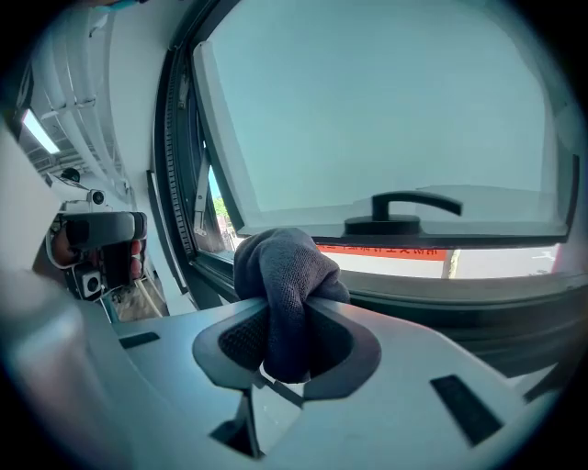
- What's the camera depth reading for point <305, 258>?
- 9.6 cm
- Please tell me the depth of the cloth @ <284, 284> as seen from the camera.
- 8.6 cm
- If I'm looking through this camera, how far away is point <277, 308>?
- 8.4 cm
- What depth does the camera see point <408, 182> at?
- 17.5 cm
